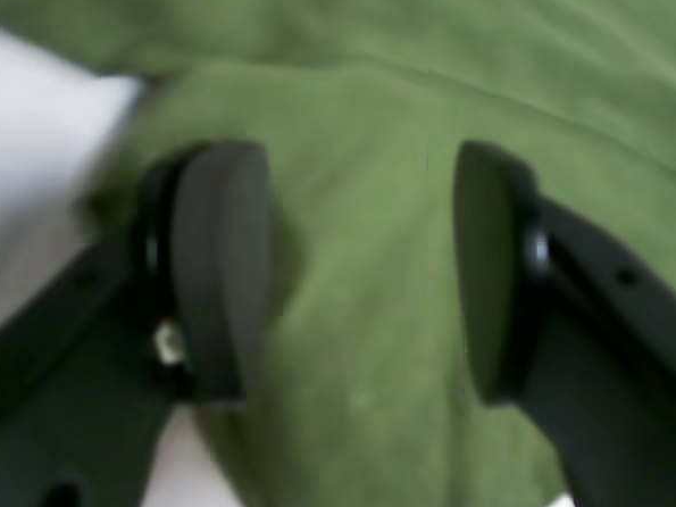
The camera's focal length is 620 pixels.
**Question:** Which lies at the greater depth: the spot at pixel column 124, row 64 or the spot at pixel column 507, row 299?
**Answer:** My answer is the spot at pixel column 124, row 64.

**Question:** Give the depth of the spot at pixel column 659, row 130 relative to the camera. Give it in inches.
**Answer:** 7.9 inches or so.

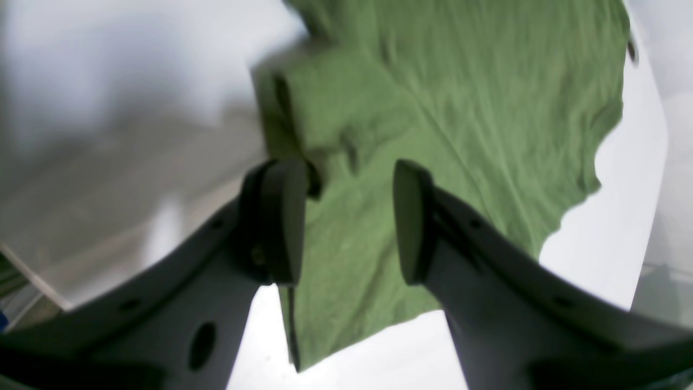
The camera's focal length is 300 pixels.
**Question:** Which lies at the greater depth: the spot at pixel column 502, row 111 or the spot at pixel column 66, row 261?
**Answer:** My answer is the spot at pixel column 502, row 111.

**Question:** Give the depth of the spot at pixel column 19, row 99 relative to the camera. Give it in inches.
**Answer:** 3.8 inches or so.

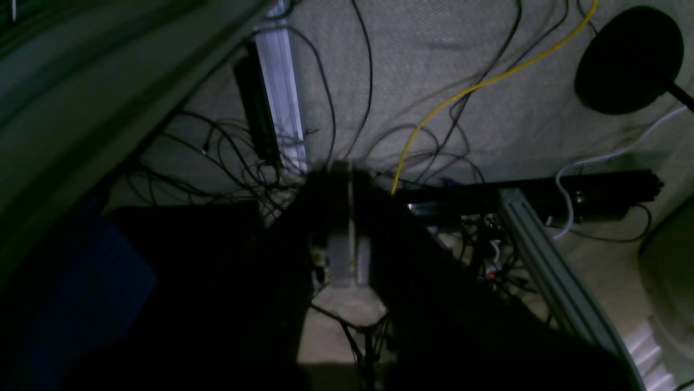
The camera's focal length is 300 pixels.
**Question:** Which lies at the greater depth: the spot at pixel column 544, row 296 or the spot at pixel column 541, row 178?
**Answer:** My answer is the spot at pixel column 541, row 178.

**Question:** Give the depth of the spot at pixel column 512, row 31 relative to the camera. Give it in inches.
**Answer:** 21.1 inches or so.

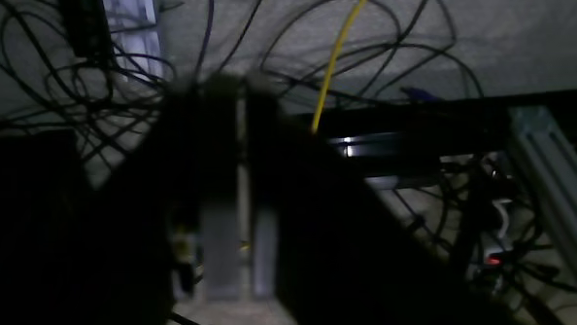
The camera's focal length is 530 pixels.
**Question:** Which lies at the greater depth: the spot at pixel column 222, row 34 or the spot at pixel column 455, row 95?
**Answer:** My answer is the spot at pixel column 455, row 95.

**Question:** Give the depth of the spot at pixel column 323, row 101 relative to the camera. Give it in inches.
**Answer:** 29.5 inches or so.

